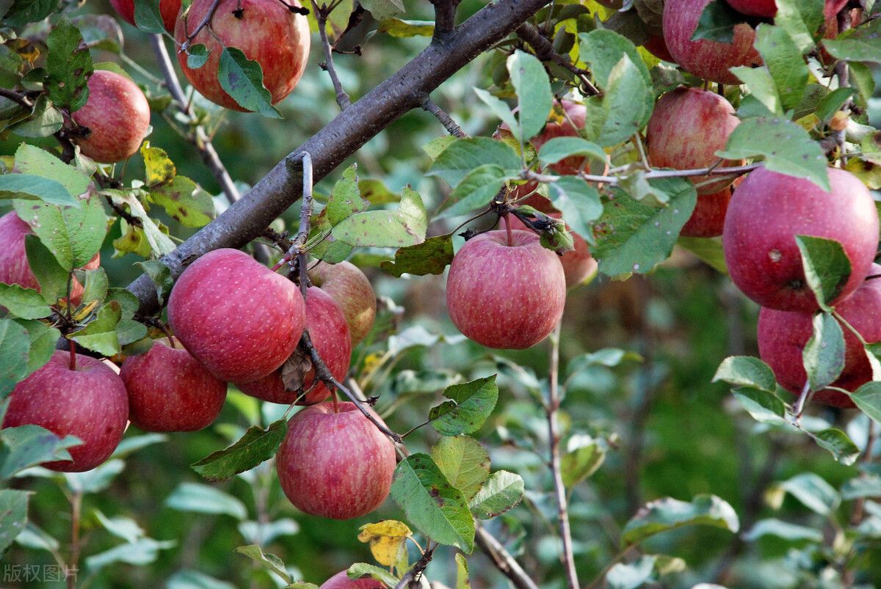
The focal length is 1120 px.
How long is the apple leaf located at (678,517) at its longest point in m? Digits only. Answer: 0.084
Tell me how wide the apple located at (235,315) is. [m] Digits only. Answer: 0.073
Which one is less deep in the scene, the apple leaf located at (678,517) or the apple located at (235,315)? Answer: apple
